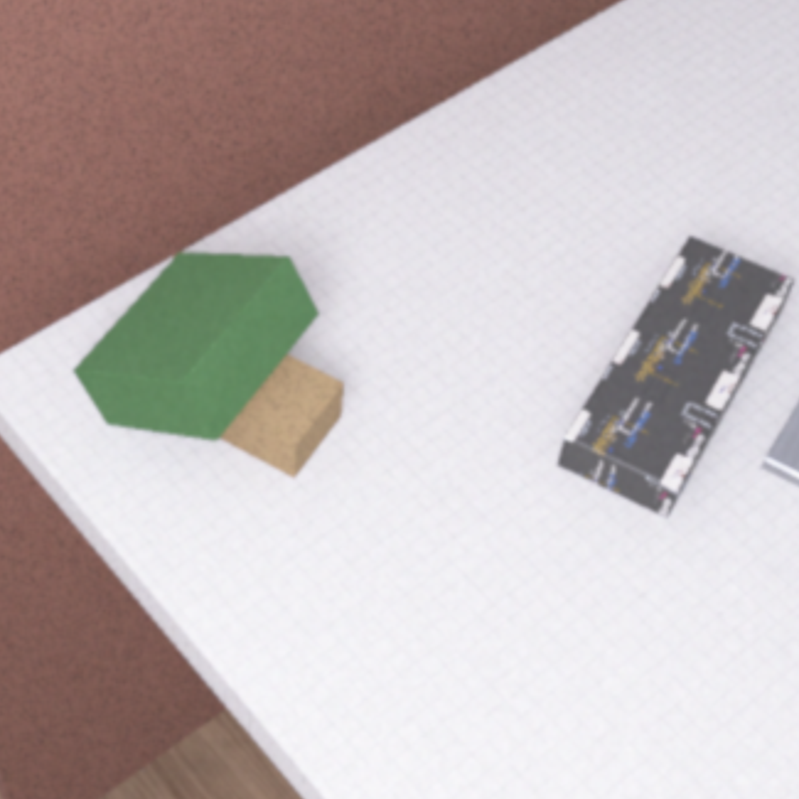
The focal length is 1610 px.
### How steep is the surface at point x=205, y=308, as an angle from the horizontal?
29 degrees.

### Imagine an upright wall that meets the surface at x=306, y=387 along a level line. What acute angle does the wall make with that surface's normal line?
0 degrees.

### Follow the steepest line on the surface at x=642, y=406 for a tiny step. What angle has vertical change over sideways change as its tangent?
0 degrees.

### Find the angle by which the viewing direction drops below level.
53 degrees.

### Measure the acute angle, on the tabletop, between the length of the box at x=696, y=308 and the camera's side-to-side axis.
61 degrees.

